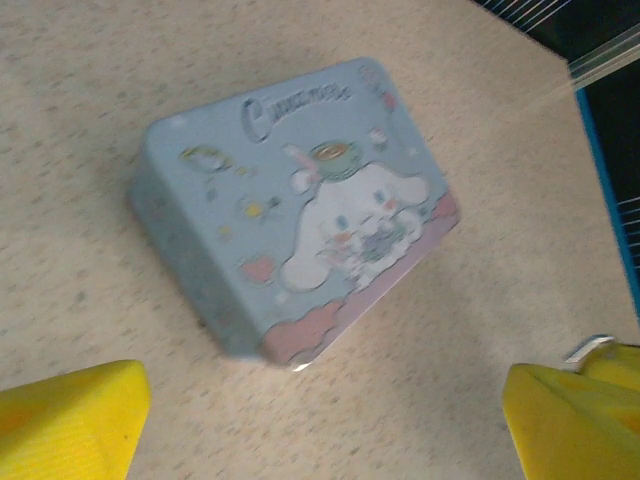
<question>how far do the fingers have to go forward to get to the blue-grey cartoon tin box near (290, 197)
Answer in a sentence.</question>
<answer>The gripper's remaining advance to be level with the blue-grey cartoon tin box near (290, 197) is 0.116 m.</answer>
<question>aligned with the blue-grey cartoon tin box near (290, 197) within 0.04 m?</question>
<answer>Yes.</answer>
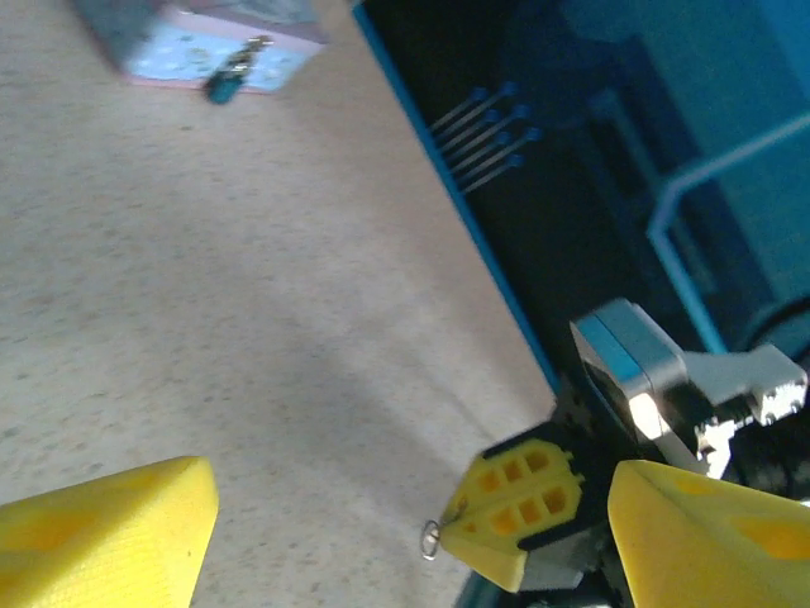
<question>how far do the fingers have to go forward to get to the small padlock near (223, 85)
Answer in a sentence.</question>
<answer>The gripper's remaining advance to be level with the small padlock near (223, 85) is 0.354 m.</answer>
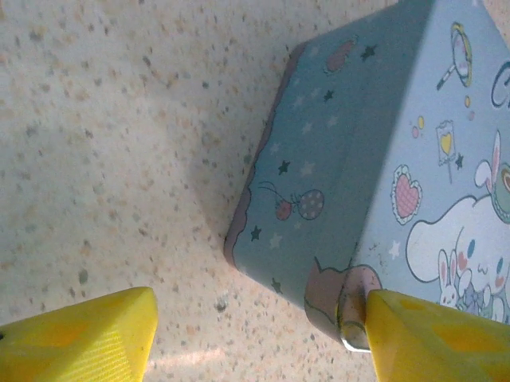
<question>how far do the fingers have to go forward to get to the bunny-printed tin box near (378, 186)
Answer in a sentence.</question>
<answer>The gripper's remaining advance to be level with the bunny-printed tin box near (378, 186) is 0.014 m.</answer>
